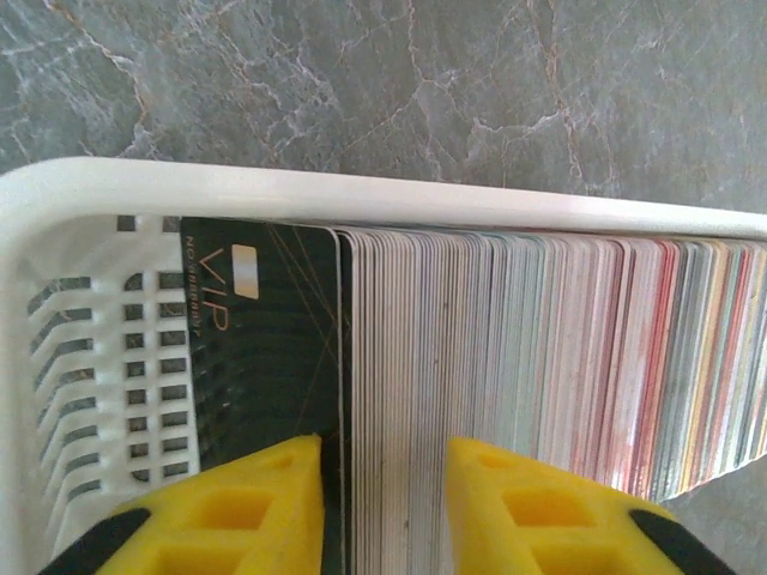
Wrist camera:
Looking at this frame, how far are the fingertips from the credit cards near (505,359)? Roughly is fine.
3cm
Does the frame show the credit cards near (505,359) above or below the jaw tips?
above
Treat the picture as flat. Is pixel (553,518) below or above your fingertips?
below
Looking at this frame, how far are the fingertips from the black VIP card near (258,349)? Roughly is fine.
3cm
